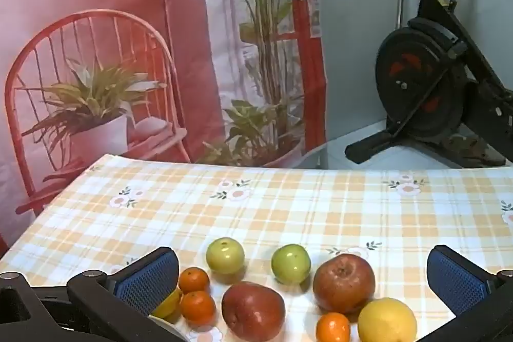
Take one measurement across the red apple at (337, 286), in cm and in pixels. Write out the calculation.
Physical size ≈ 6.5 cm
Opposite edges: (316, 299), (371, 268)
Size in the image = sqrt((371 - 316)^2 + (299 - 268)^2) = 63 px
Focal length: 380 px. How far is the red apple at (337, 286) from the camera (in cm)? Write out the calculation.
Distance from the camera = focal length * physical size / size in the image = 380 * 6.5 / 63 = 39.2 cm
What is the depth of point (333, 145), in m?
1.675
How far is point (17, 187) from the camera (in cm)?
65.2
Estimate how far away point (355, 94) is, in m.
1.723
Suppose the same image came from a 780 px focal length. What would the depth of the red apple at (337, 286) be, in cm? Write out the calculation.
Distance from the camera = focal length * physical size / size in the image = 780 * 6.5 / 63 = 80.5 cm
